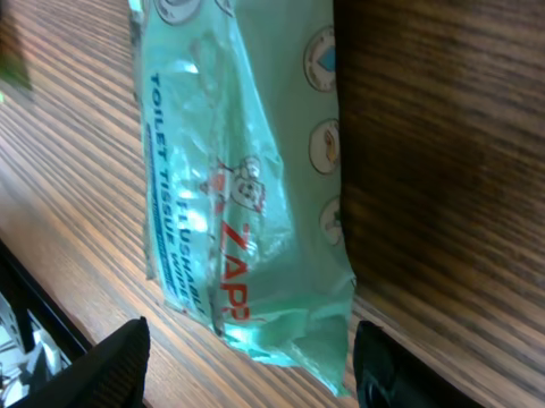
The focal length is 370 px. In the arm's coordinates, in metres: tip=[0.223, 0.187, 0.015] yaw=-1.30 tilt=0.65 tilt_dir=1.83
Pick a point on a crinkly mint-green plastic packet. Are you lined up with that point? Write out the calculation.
Crinkly mint-green plastic packet: at (250, 265)
Spot straight below the gripper: (249, 337)
Gap right in the image ≈ 0.004 m
Gap up in the image ≈ 0.027 m
Image right, in the arm's axes = (cos(yaw), sin(yaw)) = (cos(-1.30), sin(-1.30)) = (0.267, -0.964)
Image up, in the arm's axes = (-sin(yaw), cos(yaw)) = (0.964, 0.267)
Move = gap right × image right + gap up × image up = 0.004 × (0.267, -0.964) + 0.027 × (0.964, 0.267) = (0.027, 0.003) m
Target = tip + move = (0.223, 0.187) + (0.027, 0.003) = (0.250, 0.190) m
Distance to move = √(0.027² + 0.003²) = 0.027 m
Lined up (within 0.02 m)? 0.027 ≥ 0.02, so no
